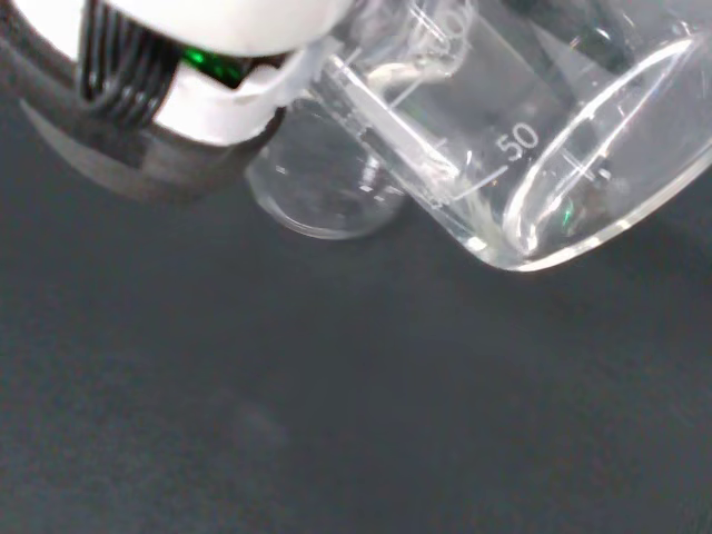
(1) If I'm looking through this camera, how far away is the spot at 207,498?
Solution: About 22.2 centimeters
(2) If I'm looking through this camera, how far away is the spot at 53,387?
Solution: About 23.2 centimeters
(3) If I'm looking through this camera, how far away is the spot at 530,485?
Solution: About 22.7 centimeters
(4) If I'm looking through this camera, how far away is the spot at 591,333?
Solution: About 24.4 centimeters
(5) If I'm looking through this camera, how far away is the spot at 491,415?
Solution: About 23.4 centimeters
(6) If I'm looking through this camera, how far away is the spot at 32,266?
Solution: About 24.7 centimeters
